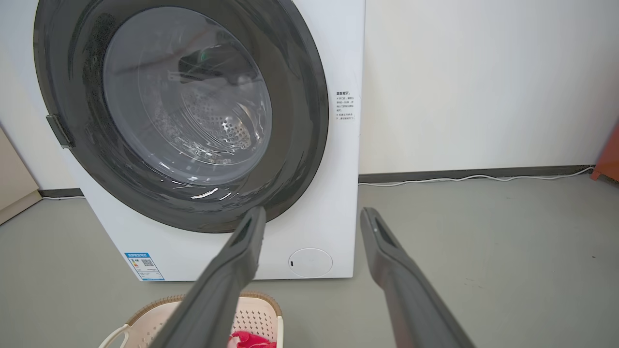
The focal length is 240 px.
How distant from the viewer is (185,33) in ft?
1.097

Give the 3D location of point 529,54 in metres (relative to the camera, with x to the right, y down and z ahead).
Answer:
(0.691, -0.436, 0.705)

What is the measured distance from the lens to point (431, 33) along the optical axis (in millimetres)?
693

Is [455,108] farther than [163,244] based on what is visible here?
Yes

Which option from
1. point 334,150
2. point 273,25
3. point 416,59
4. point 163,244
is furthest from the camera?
point 416,59

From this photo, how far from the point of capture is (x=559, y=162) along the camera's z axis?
2.873 feet

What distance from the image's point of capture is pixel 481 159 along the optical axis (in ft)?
2.948

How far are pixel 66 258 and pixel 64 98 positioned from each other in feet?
2.325

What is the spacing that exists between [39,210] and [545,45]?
216.5cm

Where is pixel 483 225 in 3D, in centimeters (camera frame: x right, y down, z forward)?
(54.7, 9.9, 73.4)

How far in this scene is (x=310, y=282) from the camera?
61.0cm

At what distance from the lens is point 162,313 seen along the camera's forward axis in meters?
0.450

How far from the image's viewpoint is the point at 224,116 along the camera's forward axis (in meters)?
0.433

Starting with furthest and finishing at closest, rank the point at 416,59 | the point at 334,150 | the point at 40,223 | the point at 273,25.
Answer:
1. the point at 40,223
2. the point at 416,59
3. the point at 334,150
4. the point at 273,25

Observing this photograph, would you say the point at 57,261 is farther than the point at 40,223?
No

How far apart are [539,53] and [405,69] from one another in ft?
1.389

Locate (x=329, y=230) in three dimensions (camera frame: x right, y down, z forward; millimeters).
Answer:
(44, 80, 523)

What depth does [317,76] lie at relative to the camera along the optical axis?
1.134 ft

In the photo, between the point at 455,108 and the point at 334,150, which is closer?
the point at 334,150

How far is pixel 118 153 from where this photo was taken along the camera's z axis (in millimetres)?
439

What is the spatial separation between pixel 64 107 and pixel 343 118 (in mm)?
470

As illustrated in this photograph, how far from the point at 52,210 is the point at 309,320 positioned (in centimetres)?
137.4

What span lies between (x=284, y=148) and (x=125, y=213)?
408 millimetres
